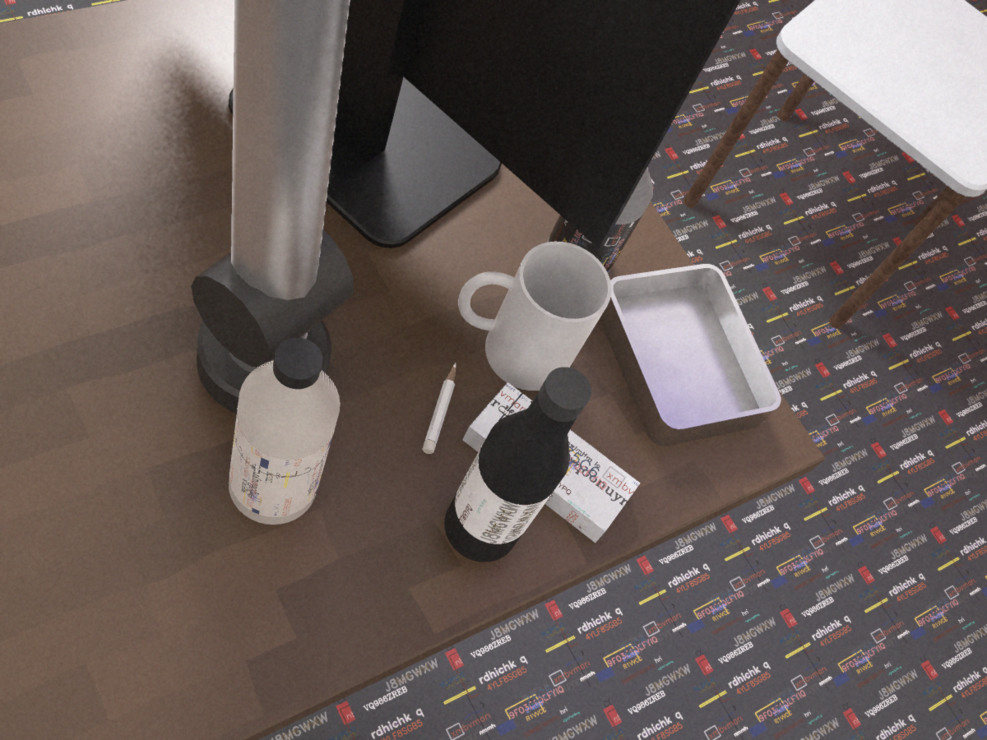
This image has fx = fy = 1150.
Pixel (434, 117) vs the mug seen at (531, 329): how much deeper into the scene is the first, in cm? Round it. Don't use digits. eighteen centimetres
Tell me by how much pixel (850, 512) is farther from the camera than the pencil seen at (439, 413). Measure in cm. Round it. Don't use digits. one hundred fourteen centimetres
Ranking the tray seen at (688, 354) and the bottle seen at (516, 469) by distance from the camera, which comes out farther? the tray
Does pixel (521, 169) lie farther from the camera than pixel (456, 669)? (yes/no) no
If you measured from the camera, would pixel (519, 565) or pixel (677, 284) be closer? pixel (519, 565)
